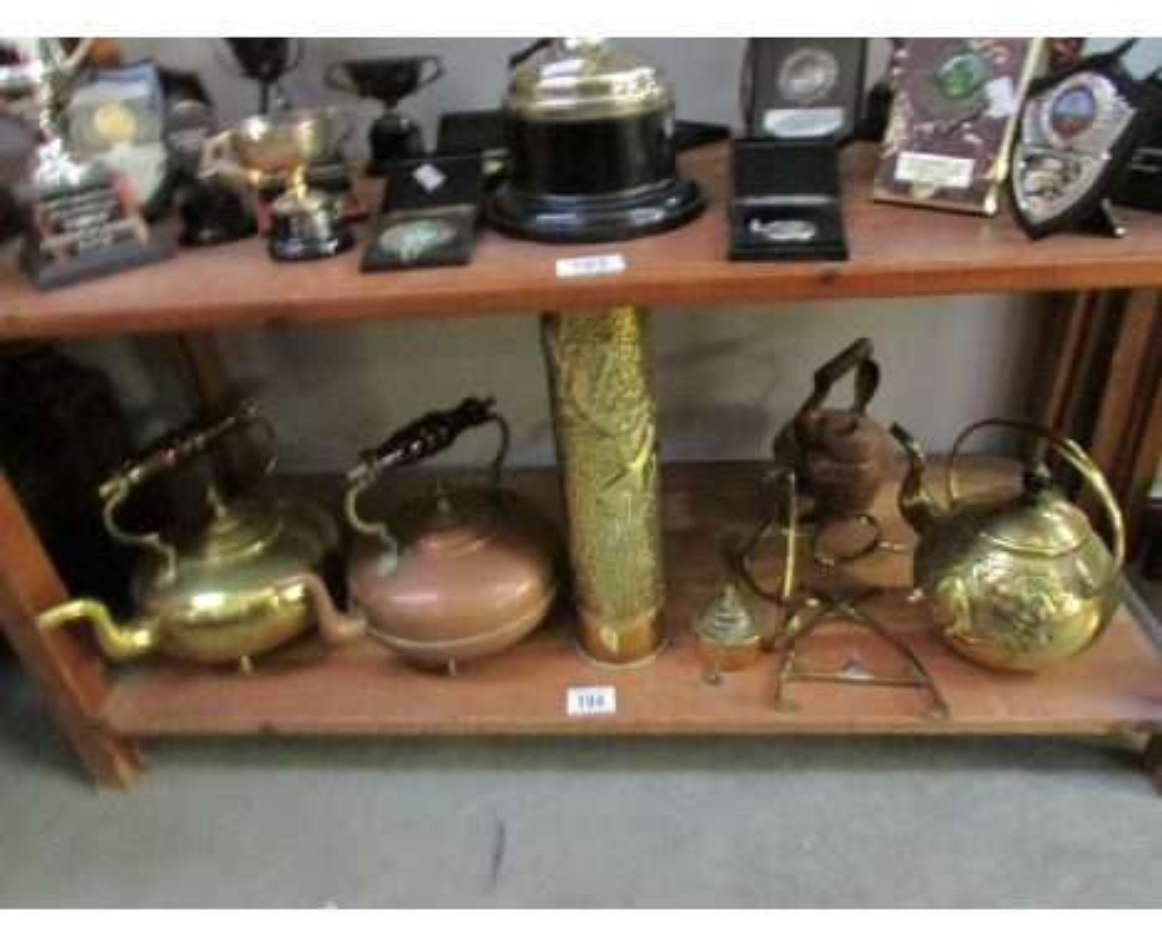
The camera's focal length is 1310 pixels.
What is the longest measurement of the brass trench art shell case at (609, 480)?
The length of the brass trench art shell case at (609, 480) is about 12.0 inches.
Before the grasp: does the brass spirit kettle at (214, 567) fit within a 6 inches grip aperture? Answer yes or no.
no
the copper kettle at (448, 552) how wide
Width-wise, the copper kettle at (448, 552) comes in at 9.0 inches.
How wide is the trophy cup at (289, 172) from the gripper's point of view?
The trophy cup at (289, 172) is roughly 5.0 inches across.
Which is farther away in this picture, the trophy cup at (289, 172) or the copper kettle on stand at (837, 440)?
Given the trophy cup at (289, 172) and the copper kettle on stand at (837, 440), the farther one from the lens is the copper kettle on stand.
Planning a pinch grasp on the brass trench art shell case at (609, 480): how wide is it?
To fit around the brass trench art shell case at (609, 480), the fingers should spread 3.2 inches.
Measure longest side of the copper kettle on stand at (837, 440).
Lengthwise, the copper kettle on stand at (837, 440) comes in at around 7.0 inches.
